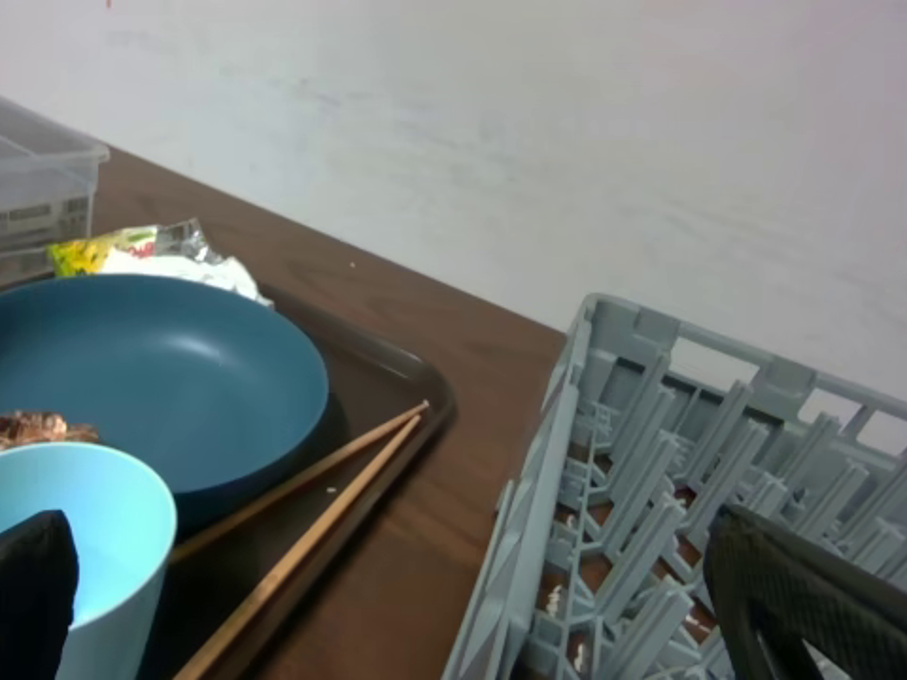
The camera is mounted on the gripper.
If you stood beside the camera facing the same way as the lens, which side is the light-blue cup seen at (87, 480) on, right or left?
Left.
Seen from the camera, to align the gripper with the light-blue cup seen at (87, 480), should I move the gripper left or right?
Left.
